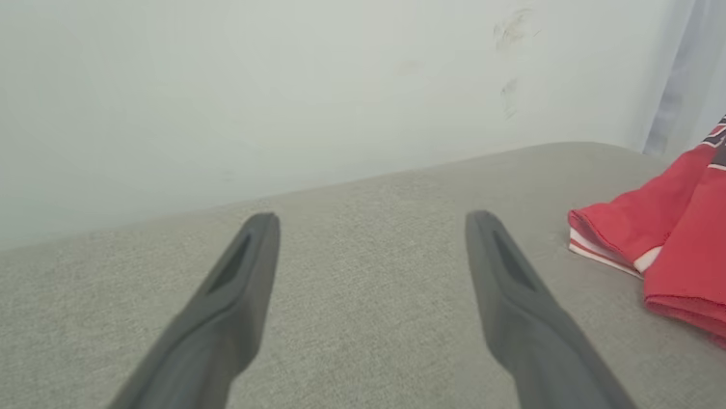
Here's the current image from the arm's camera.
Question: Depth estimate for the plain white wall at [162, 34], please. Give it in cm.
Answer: The plain white wall at [162, 34] sits 49.2 centimeters from the camera.

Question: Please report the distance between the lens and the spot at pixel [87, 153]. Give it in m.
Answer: The spot at pixel [87, 153] sits 0.508 meters from the camera.

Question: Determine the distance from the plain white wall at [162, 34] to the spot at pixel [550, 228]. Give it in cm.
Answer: From the plain white wall at [162, 34] to the spot at pixel [550, 228] it is 42.4 centimeters.

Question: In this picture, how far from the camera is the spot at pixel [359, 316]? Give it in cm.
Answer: The camera sees the spot at pixel [359, 316] at a depth of 28.1 centimeters.

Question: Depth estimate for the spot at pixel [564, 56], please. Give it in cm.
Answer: The z-distance from the camera to the spot at pixel [564, 56] is 80.1 centimeters.

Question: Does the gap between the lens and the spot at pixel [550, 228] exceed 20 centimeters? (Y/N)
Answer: Y.

